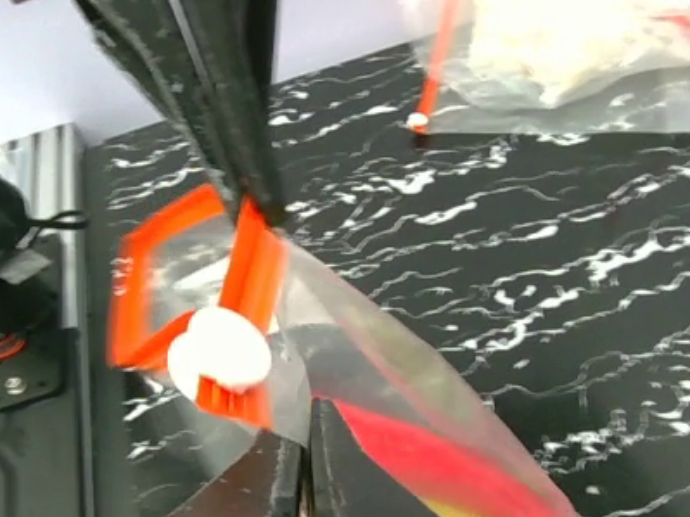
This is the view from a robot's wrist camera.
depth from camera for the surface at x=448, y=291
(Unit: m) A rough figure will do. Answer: It's about 0.54 meters away.
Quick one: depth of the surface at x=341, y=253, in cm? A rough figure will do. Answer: 59 centimeters, roughly.
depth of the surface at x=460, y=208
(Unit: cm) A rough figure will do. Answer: It's 60 centimeters away.
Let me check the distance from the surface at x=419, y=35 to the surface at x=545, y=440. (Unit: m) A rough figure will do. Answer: Roughly 0.52 meters.
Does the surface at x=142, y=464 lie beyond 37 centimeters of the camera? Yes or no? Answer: yes
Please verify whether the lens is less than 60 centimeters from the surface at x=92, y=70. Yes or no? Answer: no
